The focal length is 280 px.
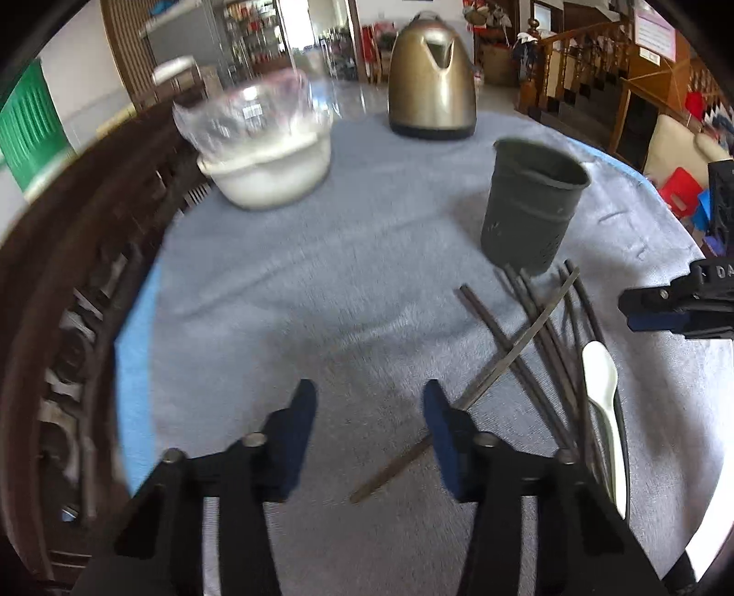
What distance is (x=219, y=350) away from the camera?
0.189 meters

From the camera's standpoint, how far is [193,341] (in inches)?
7.66

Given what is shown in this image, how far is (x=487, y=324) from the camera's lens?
19.0cm

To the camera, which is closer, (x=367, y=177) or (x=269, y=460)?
(x=269, y=460)

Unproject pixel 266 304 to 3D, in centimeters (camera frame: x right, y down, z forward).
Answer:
(-7.8, -0.8, 21.1)

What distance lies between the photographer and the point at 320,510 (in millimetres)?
129

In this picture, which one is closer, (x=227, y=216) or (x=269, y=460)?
(x=269, y=460)

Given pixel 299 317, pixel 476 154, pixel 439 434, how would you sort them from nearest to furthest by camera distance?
pixel 439 434
pixel 299 317
pixel 476 154

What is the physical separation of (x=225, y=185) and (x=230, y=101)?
0.099 metres

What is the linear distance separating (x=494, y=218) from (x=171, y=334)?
27.6 centimetres

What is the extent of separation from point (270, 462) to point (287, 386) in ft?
0.341

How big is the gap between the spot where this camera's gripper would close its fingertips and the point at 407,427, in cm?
4.7

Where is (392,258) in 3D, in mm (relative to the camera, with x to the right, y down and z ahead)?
(22, -46, 232)

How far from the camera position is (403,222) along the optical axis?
10.21 inches

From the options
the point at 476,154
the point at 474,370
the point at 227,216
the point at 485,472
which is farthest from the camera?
the point at 476,154

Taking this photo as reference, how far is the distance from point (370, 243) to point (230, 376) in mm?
159

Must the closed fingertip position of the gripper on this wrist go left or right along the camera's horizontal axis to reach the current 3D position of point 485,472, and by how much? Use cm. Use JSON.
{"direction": "right", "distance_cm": 3.4}

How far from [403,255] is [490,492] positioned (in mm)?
202

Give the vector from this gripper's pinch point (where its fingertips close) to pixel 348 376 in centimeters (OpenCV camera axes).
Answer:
(-1.0, 0.4, 4.5)

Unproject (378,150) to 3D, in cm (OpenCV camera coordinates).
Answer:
(1.8, -24.0, 36.3)

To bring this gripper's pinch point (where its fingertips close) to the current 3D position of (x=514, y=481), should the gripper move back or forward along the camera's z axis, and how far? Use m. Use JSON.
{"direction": "back", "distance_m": 0.074}

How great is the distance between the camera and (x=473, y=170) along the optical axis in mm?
323

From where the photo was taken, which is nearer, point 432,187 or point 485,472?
point 485,472

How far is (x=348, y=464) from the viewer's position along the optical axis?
0.144 m

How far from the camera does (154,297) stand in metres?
0.225

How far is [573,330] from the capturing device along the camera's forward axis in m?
0.180

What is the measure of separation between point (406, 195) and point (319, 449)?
0.853 feet
